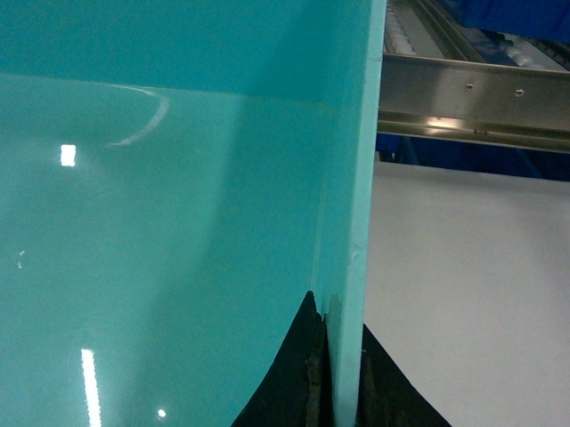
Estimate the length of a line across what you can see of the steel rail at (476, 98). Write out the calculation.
True size ≈ 10.5 cm
Opposite edges: (472, 142), (480, 63)
Size in the image = √((480 − 472)² + (142 − 63)²) = 79 px
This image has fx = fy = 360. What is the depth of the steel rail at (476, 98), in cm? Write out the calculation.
Distance = focal length × true size ÷ size in the image = 360 × 10.5 ÷ 79 = 47.8 cm
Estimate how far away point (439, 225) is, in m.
0.503
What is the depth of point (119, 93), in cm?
20.2
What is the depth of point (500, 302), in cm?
43.1
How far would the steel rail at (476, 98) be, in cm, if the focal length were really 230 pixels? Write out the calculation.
Distance = focal length × true size ÷ size in the image = 230 × 10.5 ÷ 79 = 30.6 cm
